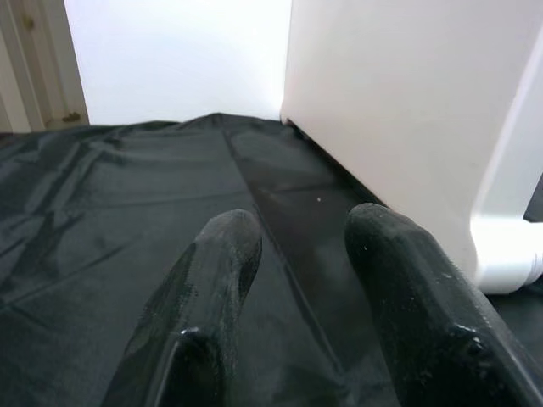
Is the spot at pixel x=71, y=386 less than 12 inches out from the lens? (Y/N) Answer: Y.
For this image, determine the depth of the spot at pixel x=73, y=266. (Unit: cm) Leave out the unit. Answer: 24.9
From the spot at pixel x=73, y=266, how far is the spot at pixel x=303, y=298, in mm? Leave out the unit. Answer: 168
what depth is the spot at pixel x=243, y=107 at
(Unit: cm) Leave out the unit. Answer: 61.3
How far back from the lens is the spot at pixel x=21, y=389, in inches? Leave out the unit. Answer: 6.7
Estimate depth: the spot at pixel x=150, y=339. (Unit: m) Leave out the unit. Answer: 0.058
